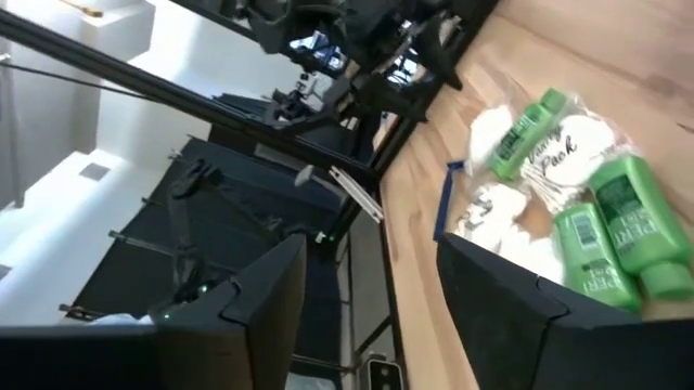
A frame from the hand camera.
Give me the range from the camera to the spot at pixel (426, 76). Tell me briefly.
Approximately 25.5 inches.

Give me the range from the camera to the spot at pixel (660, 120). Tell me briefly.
Approximately 10.2 inches.

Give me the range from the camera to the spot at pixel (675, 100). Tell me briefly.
Approximately 10.1 inches.

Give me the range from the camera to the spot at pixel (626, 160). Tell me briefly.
Approximately 9.8 inches.

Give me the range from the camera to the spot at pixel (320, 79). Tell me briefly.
Approximately 91.7 inches.

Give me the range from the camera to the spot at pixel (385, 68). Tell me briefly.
Approximately 15.1 inches.

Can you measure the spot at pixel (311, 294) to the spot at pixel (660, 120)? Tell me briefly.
Just about 108.6 inches.

